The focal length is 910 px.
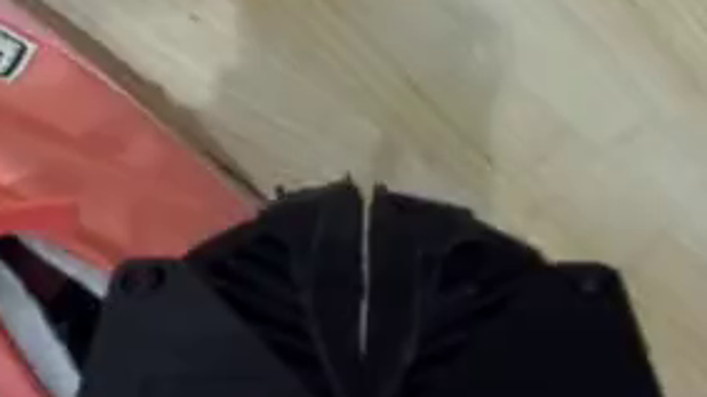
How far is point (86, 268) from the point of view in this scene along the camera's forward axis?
0.763 ft

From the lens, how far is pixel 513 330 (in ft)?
0.529

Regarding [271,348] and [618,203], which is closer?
[271,348]

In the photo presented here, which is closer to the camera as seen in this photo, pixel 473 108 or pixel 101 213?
pixel 101 213

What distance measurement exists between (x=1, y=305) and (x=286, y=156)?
11.1 centimetres

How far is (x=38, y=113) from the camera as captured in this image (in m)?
0.252

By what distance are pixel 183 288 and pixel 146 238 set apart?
0.080 meters

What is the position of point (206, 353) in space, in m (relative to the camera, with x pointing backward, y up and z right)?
(-0.152, -0.025, -0.024)

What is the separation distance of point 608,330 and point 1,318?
174mm

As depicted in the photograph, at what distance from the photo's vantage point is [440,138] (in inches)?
13.13

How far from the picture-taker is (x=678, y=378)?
386 millimetres

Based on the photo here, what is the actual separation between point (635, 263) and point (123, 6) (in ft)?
0.716

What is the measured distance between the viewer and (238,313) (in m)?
0.164

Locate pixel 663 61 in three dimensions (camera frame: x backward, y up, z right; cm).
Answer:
(-34.0, 5.2, 11.6)

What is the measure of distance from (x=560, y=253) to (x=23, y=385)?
20.0 cm

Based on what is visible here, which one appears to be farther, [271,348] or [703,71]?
[703,71]

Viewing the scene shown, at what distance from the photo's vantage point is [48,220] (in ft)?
0.723

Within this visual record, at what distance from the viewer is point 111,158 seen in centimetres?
25.5

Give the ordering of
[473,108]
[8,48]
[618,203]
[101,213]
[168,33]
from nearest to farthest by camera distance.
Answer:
[101,213] < [8,48] < [168,33] < [473,108] < [618,203]

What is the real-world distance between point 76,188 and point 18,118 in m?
0.028

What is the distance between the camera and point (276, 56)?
31.3cm

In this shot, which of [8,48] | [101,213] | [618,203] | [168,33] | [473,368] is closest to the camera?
[473,368]

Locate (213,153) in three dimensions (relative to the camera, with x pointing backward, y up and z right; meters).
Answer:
(-0.320, 0.016, -0.049)
